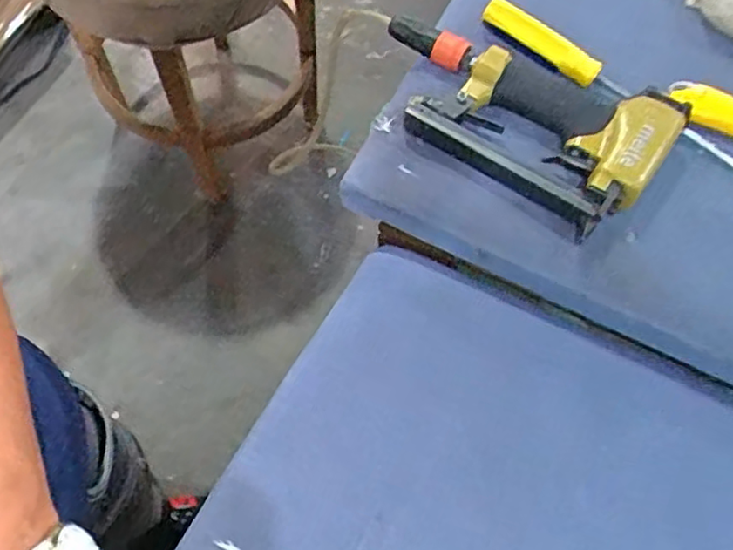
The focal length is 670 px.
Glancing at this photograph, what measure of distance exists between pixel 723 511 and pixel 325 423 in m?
0.30

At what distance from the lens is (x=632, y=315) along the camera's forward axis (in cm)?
51.2

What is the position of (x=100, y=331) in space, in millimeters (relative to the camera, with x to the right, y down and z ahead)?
(-534, 114, 1337)

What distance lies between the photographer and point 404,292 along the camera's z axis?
22.03 inches

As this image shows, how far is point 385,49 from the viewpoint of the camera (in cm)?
146.3

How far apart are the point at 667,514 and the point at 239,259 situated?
103.1 centimetres

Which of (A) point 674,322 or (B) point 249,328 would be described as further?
(B) point 249,328

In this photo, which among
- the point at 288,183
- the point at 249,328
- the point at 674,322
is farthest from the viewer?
the point at 288,183

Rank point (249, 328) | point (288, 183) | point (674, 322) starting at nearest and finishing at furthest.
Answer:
point (674, 322), point (249, 328), point (288, 183)

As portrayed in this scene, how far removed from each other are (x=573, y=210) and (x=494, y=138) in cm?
9.1

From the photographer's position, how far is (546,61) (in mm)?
573

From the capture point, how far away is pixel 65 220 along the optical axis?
1.38 metres

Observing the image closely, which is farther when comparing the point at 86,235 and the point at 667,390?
the point at 86,235

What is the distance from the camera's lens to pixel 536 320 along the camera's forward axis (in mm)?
538

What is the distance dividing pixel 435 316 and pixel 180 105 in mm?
752

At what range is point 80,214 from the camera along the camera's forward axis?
1.39 meters

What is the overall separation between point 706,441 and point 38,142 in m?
1.39

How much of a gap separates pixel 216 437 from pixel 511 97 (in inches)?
36.46

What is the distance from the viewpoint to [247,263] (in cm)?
138.1

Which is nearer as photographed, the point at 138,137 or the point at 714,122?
the point at 714,122

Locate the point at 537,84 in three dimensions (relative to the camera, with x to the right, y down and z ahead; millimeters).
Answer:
(146, -164, 572)

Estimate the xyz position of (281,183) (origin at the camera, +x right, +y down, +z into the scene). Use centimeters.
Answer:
(-18.7, -20.1, 146.1)

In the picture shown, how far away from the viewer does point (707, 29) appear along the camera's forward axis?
0.58 metres
